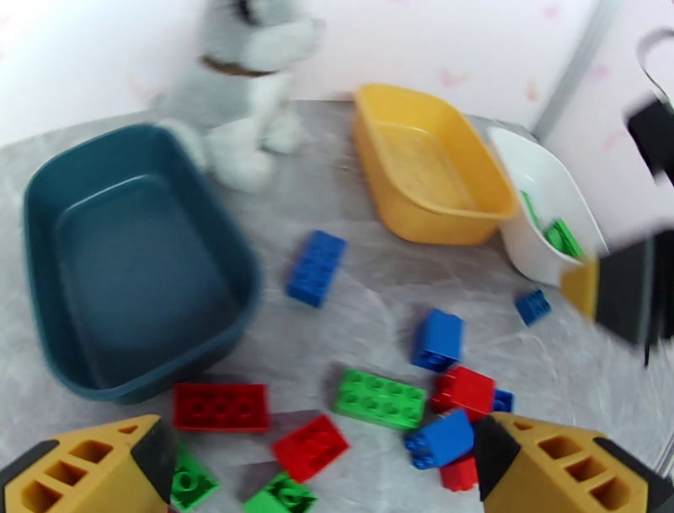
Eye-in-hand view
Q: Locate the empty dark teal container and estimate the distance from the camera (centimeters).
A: 126,262, 27.4 centimetres
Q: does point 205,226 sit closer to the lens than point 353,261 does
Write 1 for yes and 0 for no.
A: 1
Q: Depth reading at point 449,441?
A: The depth is 21.8 centimetres.
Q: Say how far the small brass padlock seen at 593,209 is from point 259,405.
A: I can't find the small brass padlock in this picture.
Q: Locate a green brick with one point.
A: 379,399
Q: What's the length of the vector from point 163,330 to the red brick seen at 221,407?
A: Just about 7.9 centimetres.
